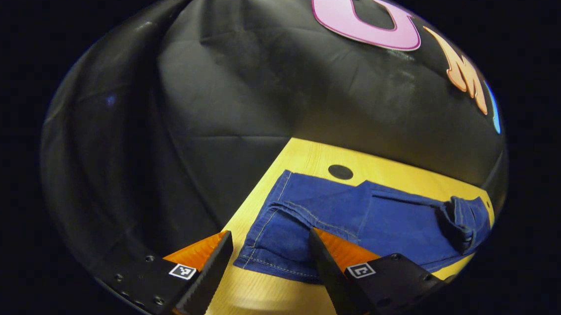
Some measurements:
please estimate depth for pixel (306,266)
~12.8 cm.
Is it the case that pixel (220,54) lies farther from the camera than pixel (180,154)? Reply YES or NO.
NO.
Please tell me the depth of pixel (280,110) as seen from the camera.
~38.5 cm.
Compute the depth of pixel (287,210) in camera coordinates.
~18.9 cm.
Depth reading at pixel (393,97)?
~28.6 cm.
